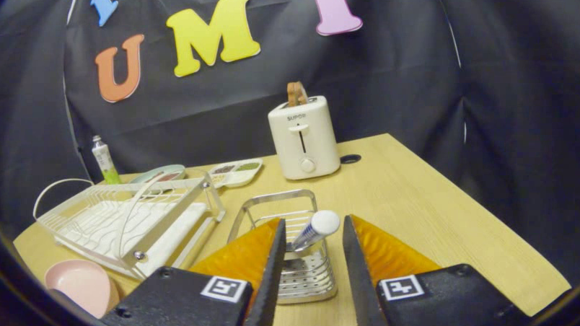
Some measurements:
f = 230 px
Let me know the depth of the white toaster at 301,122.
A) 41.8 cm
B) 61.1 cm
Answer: A
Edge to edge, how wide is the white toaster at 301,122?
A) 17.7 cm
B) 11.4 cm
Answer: B
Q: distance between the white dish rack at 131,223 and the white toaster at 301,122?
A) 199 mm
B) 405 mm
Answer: B
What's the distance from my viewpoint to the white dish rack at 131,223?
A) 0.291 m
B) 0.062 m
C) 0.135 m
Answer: A
